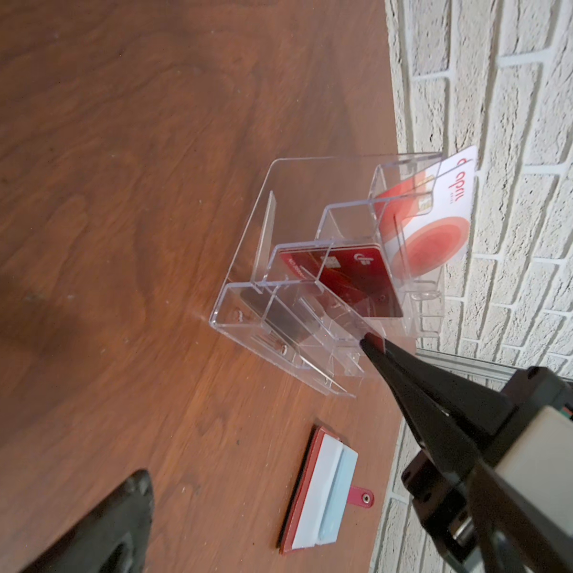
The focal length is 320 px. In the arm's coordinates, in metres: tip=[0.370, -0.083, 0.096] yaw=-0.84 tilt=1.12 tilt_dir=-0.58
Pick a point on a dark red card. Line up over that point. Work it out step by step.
Dark red card: at (354, 271)
Where the gripper would land: (121, 409)
Gap right in the picture ≈ 0.090 m
Gap up in the picture ≈ 0.045 m
Picture right, in the arm's axes = (cos(yaw), sin(yaw)) = (cos(-0.84), sin(-0.84)) = (0.667, -0.745)
Picture up, in the arm's axes = (-sin(yaw), cos(yaw)) = (0.745, 0.667)
Move = gap right · picture right + gap up · picture up = 0.090 · (0.667, -0.745) + 0.045 · (0.745, 0.667) = (0.094, -0.037) m
New position = tip + move = (0.370, -0.083) + (0.094, -0.037) = (0.464, -0.120) m
Distance to move = √(0.094² + (-0.037)²) = 0.101 m
Lined up before moving (within 0.02 m)? 0.101 ≥ 0.02, so no
